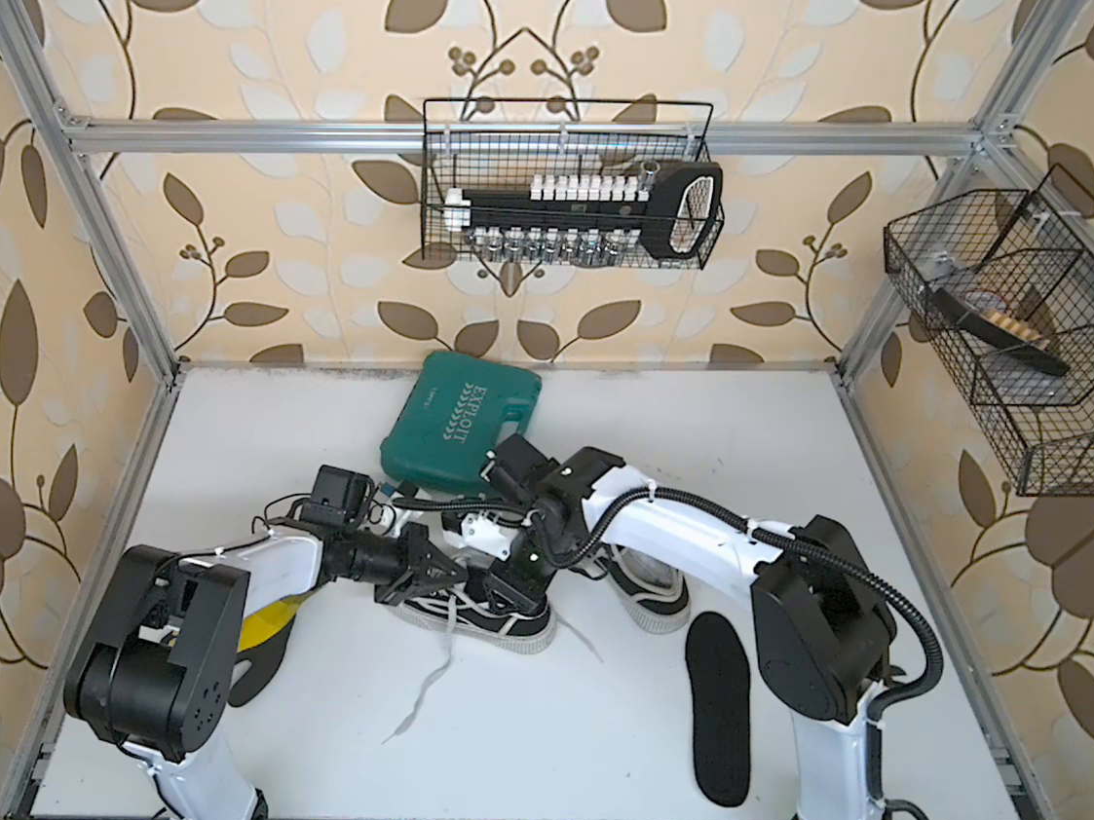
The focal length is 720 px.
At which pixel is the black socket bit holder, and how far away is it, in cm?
(676, 209), 85.3 cm
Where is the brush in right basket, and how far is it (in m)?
(986, 312), 0.761 m
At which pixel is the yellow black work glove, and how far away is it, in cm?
(263, 639), 89.8 cm
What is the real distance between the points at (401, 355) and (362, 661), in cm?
52.5
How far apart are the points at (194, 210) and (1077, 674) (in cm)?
126.1
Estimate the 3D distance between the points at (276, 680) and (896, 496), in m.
0.958
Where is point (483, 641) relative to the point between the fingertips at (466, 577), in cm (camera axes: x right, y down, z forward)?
2.2, 8.0, 0.7
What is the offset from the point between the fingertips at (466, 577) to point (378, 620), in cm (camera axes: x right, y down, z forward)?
-11.3, 6.3, 3.9
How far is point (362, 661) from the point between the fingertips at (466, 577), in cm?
17.4
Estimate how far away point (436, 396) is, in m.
1.119
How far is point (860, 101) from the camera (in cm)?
91.7
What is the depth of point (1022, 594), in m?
0.897
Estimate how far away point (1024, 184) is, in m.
0.845
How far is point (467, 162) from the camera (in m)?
0.947
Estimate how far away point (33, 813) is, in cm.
80.5
